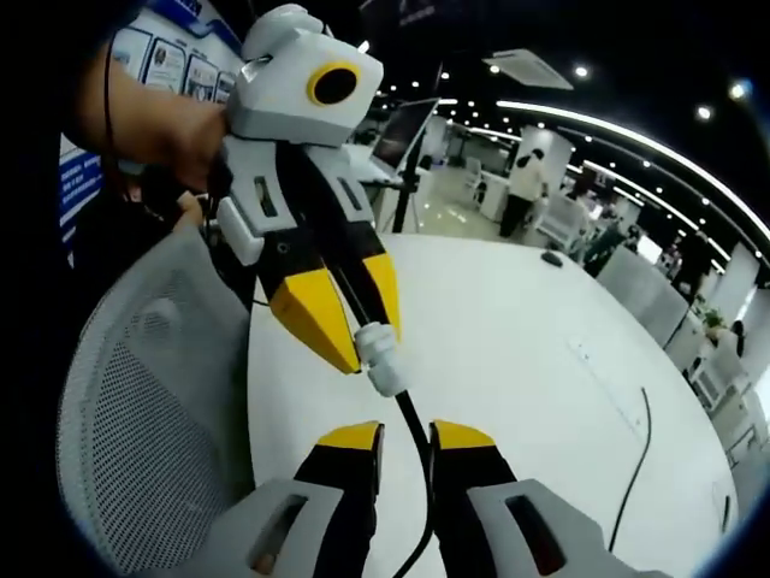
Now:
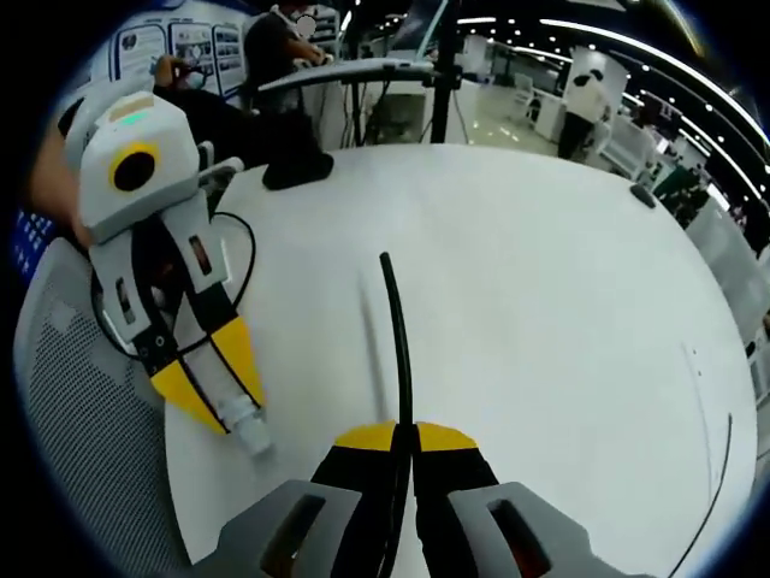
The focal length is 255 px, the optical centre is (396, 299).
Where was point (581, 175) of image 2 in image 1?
[497, 251]
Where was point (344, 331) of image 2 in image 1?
hidden
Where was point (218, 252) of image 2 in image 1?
moved
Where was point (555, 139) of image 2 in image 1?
[498, 219]
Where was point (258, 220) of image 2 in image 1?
hidden
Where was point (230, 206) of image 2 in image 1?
hidden
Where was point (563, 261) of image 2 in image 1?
[469, 299]
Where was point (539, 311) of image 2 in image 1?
[453, 318]
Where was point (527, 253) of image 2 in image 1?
[448, 295]
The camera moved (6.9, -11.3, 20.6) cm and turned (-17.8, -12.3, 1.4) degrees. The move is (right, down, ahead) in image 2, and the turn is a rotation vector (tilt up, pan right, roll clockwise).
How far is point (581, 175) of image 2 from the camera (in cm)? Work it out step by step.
Match in image 1: (497, 251)
Lens distortion: too large to triangulate
Depth ≈ 40.4 cm
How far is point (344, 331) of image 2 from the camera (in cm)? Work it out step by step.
Match in image 1: hidden, so can't triangulate
Depth ≈ 17.9 cm
